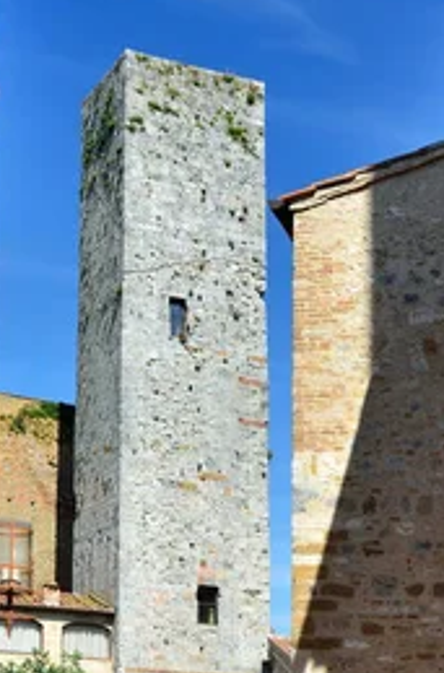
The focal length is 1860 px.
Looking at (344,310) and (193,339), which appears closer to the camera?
(344,310)

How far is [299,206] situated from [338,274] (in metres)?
0.67

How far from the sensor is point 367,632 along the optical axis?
49.5 feet

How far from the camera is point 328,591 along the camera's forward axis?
15.1 m

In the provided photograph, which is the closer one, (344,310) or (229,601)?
(344,310)

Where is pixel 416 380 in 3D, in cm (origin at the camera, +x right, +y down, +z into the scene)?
(165, 37, 1573)

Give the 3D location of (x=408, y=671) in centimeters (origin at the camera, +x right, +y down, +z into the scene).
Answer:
(152, 272, 1496)

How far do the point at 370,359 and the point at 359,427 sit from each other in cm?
60

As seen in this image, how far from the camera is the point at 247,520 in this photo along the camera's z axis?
42293 millimetres

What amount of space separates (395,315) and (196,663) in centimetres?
2660

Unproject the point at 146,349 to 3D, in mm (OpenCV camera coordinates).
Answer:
(-1678, 295, 41625)

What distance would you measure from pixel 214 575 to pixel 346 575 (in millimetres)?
26596

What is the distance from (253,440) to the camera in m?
42.6

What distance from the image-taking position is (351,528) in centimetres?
1533

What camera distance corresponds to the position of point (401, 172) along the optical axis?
638 inches

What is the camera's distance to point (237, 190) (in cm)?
4393

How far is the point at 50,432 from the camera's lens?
47360mm

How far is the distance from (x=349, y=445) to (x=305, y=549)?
0.98 meters

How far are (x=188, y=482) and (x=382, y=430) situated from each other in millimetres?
26231

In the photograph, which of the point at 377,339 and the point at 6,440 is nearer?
the point at 377,339

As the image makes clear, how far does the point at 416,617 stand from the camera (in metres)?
15.1
